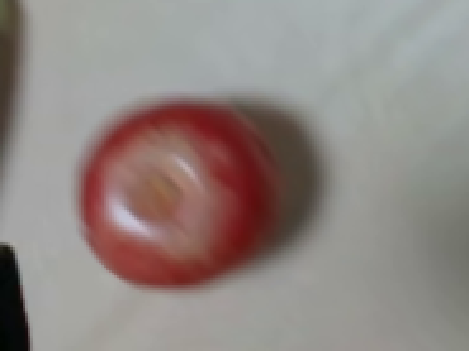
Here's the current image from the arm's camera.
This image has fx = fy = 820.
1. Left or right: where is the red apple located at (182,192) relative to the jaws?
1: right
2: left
2
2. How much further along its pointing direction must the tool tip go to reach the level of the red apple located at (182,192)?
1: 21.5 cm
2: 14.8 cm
2
